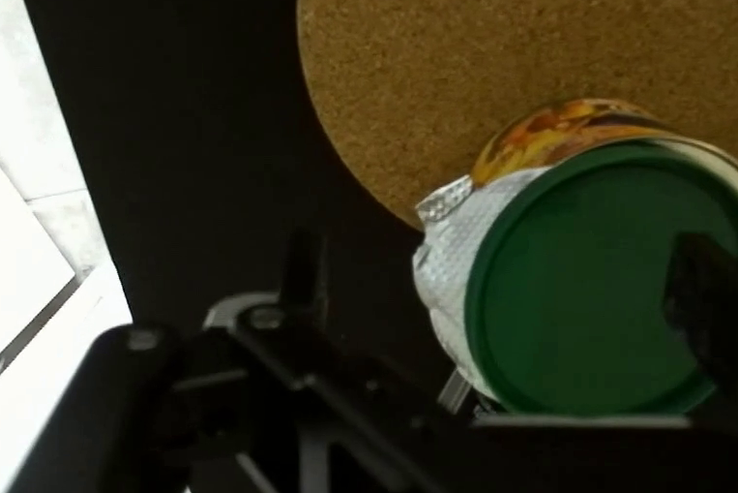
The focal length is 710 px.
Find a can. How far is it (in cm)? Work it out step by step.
Location: (552, 229)
Endpoints: (496, 399), (678, 133)
Span in pixels = √((678 - 496)² + (399 - 133)²) = 322 px
Physical span ≈ 9.0 cm
Depth = focal length × physical span / span in pixels = 710 × 9.0 / 322 = 19.8 cm
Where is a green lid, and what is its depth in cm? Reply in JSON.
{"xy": [577, 350], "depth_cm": 20.4}
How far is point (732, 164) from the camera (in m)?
0.197
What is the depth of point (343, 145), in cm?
26.0
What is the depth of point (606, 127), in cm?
20.7
